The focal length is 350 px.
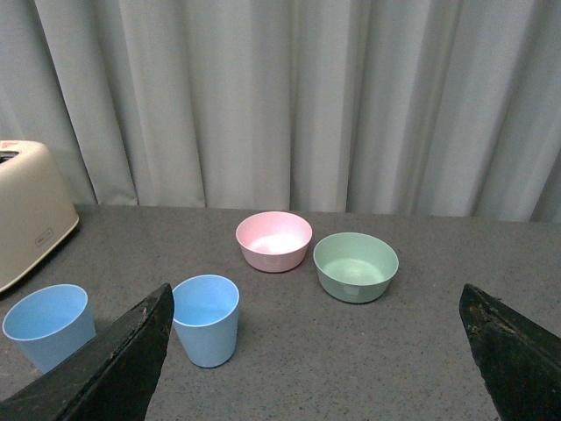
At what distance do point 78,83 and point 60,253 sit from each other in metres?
0.284

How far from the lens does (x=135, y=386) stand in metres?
0.077

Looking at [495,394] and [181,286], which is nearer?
[495,394]

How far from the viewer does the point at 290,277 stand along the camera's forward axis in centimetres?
52.9

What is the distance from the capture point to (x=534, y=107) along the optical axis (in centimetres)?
59.7

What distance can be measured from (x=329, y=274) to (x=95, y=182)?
0.498m

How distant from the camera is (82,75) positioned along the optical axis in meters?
0.567

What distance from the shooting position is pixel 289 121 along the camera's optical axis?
0.619 meters

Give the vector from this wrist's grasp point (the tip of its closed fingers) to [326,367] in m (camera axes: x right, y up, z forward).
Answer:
(0.044, -0.152, 0.295)

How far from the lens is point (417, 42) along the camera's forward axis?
1.779ft

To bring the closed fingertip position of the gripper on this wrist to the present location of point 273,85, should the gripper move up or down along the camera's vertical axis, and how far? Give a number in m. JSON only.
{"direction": "up", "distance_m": 0.234}

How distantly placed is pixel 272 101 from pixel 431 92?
0.924 feet

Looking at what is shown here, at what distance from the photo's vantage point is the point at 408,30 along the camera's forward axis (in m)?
0.541

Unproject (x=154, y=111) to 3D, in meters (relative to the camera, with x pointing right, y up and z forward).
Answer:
(-0.216, 0.176, 0.595)

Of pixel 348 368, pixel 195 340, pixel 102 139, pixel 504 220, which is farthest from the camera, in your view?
pixel 504 220

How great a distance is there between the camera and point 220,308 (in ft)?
1.396

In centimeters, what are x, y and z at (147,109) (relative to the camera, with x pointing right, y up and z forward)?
(-22.7, 18.0, 59.2)

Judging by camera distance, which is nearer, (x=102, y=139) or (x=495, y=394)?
(x=495, y=394)

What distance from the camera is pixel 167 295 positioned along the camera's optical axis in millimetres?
94

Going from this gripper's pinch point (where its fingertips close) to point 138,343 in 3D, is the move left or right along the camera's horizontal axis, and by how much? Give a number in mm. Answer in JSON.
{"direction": "left", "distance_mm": 40}

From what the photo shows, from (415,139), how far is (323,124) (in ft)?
0.582

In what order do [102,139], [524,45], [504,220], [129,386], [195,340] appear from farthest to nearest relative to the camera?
1. [504,220]
2. [102,139]
3. [524,45]
4. [195,340]
5. [129,386]

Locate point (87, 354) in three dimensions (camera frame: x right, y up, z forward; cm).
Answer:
(-3.9, -2.8, 7.0)

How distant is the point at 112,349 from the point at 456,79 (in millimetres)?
674

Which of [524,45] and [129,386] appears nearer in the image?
[129,386]

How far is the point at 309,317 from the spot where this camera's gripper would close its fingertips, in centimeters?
37.9

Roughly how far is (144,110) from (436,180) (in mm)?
561
